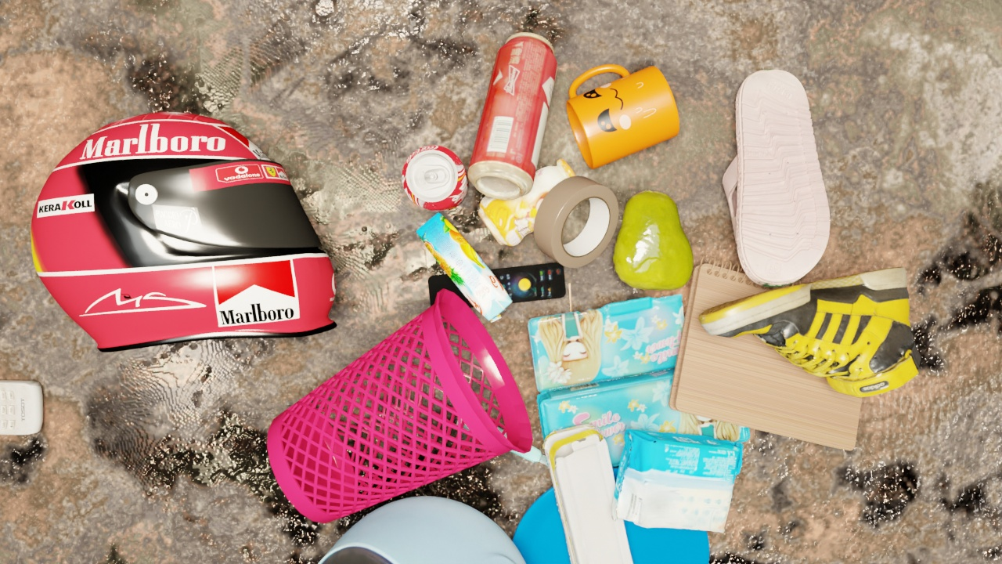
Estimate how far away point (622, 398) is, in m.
0.767
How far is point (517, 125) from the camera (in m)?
0.705
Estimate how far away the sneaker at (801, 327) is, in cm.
72.2
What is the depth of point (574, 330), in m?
0.798
